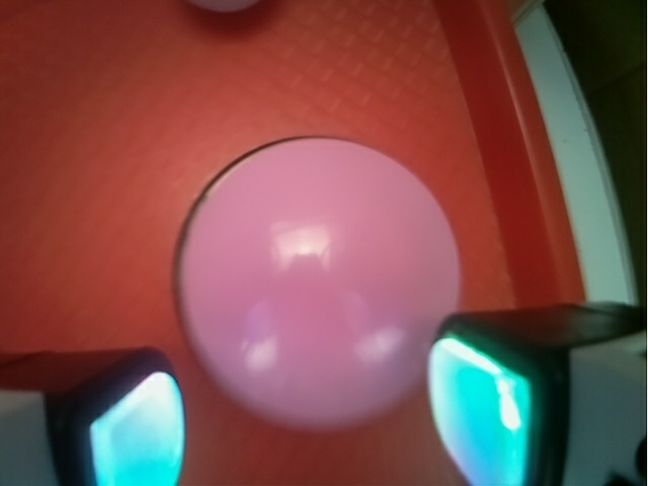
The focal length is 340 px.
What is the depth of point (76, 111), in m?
0.12
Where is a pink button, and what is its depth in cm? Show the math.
Pixel: (318, 270)
Edge pixels: (255, 410), (374, 151)
Span in the image = √((374 − 255)² + (410 − 151)²) = 285 px
Actual span ≈ 7.3 cm
Distance from the camera = focal length × actual span ÷ span in the image = 340 × 7.3 ÷ 285 = 8.7 cm
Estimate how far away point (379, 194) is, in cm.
8.7
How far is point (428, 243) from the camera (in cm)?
8.7
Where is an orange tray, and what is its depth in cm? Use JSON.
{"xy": [132, 100], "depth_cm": 12.2}
